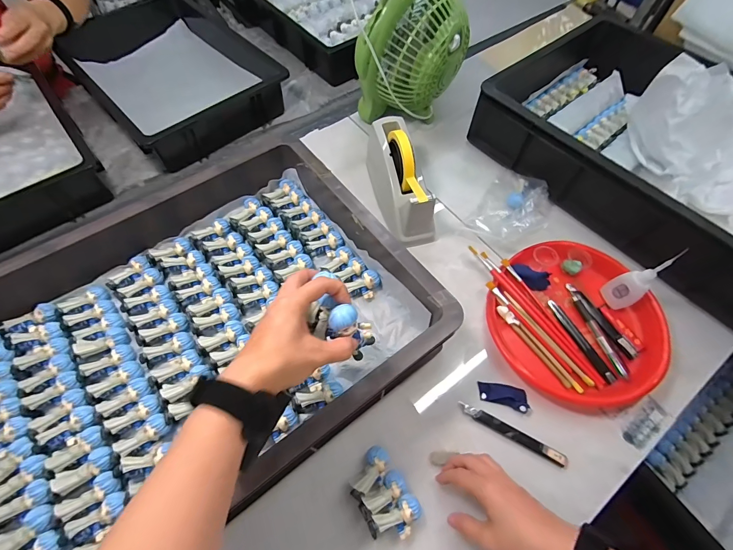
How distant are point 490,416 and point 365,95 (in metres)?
0.605

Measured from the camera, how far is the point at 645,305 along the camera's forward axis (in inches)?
20.53

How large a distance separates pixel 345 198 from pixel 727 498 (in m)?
0.786

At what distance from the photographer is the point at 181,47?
33.20 inches

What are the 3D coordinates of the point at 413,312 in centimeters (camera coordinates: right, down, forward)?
(6.5, 5.2, 48.0)

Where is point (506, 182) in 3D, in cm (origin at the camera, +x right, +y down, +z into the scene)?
(26.4, -17.3, 65.7)

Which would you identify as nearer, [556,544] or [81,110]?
[556,544]

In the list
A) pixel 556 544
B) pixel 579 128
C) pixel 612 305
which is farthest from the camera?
pixel 579 128

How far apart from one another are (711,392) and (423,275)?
672mm

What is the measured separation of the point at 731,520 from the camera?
0.561 metres

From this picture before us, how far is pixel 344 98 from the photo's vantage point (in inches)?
31.27

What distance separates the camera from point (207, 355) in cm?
44.7

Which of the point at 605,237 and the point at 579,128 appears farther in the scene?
the point at 579,128

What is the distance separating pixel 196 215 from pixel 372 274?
29.4cm

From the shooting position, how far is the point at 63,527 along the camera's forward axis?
1.163ft

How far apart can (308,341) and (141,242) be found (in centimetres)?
39.1

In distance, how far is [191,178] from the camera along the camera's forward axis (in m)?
0.518

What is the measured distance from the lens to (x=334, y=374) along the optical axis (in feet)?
1.515

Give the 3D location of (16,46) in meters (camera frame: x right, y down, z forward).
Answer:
(-0.577, -0.375, 0.574)

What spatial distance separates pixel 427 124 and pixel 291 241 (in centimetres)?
42.6

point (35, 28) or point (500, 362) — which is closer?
point (500, 362)

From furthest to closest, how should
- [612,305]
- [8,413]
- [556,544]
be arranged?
[612,305]
[8,413]
[556,544]

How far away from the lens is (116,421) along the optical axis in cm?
40.2
